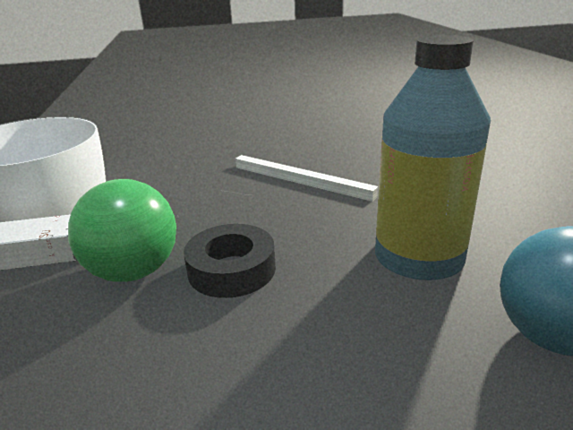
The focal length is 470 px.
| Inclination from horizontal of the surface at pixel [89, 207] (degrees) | 36 deg |
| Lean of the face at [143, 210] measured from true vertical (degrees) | 40 deg |
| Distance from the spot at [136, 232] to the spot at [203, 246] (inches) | 1.9 inches |
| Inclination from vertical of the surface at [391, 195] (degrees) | 0 deg |
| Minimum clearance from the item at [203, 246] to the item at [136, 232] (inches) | 0.3 inches |
